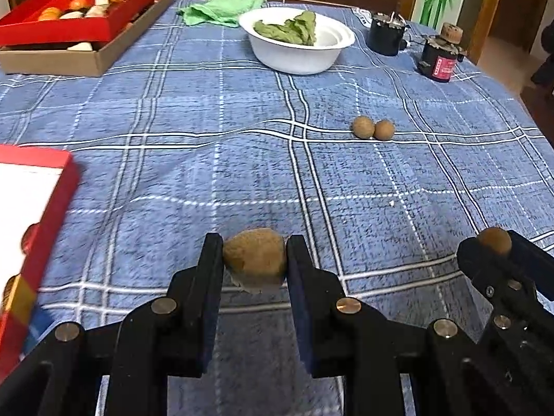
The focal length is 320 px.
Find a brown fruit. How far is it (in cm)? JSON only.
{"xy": [255, 257], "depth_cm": 11.3}
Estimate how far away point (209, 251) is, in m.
0.108
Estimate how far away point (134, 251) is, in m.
0.202
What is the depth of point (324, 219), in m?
0.236
